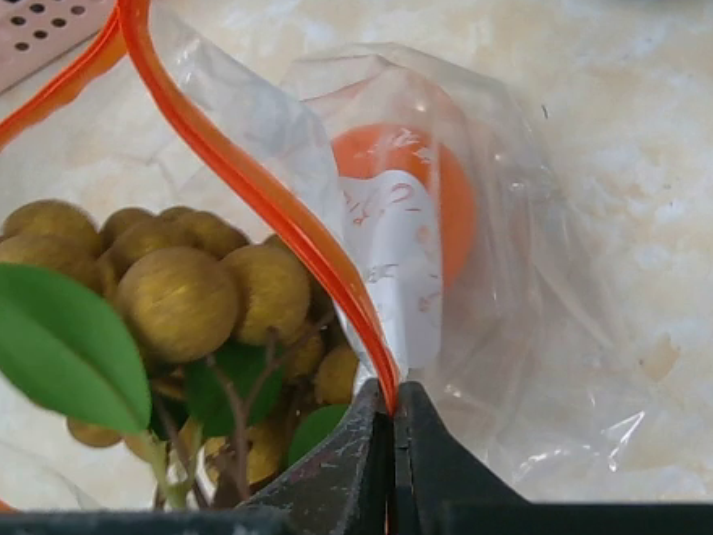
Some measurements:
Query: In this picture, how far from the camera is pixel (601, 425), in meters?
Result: Roughly 0.260 m from the viewpoint.
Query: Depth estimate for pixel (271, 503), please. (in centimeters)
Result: 7.8 cm.
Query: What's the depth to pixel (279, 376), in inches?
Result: I'd estimate 6.5 in.
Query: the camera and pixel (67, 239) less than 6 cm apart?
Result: no
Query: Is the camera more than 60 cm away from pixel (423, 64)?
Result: no
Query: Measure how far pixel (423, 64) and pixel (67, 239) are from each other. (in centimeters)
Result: approx 22.4 cm
